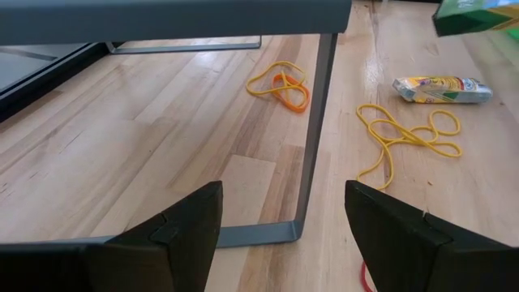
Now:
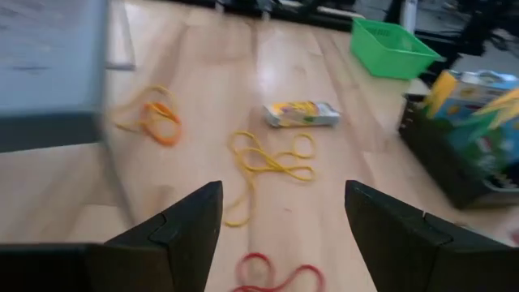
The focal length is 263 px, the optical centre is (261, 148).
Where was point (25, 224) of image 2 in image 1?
[189, 163]
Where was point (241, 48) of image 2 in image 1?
[361, 28]
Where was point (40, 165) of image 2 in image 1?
[195, 121]
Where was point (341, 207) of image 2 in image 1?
[501, 190]
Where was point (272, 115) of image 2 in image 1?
[405, 88]
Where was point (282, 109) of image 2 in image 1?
[419, 81]
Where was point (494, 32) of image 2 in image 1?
out of view
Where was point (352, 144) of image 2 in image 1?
[509, 125]
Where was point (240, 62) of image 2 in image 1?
[362, 41]
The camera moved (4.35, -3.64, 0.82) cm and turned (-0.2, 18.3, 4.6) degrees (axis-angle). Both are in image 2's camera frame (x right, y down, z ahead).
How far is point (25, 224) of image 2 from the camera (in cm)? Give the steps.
Match in image 1: (189, 163)
Lens distortion: small
Corrected for the turn = (189, 163) rotated by (0.2, -18.3, -4.6) degrees = (88, 175)
Shift in x = 88 − 25 = 63 px
Pixels from centre = 88 − 261 = -173 px
Depth = (focal length × move right − pixels from centre × move ahead) ÷ shift = (263 × 4.35 − (-173) × 0.82) ÷ 63 = (1144.05 − (-141.86)) ÷ 63 = 1285.91 ÷ 63 = 20.4 cm
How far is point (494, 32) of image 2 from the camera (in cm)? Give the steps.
Match in image 1: out of view, so can't triangulate
Depth ≈ 66.2 cm
